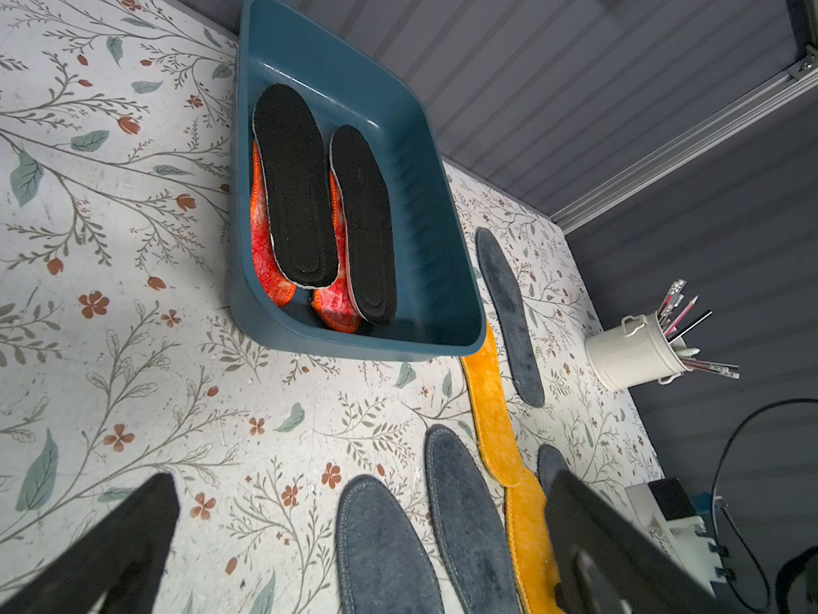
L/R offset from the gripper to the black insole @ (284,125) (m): left 0.08
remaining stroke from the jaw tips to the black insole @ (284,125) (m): 0.34
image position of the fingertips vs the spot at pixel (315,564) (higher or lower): higher
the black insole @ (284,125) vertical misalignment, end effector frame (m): up 0.04
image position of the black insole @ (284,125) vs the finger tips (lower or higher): higher
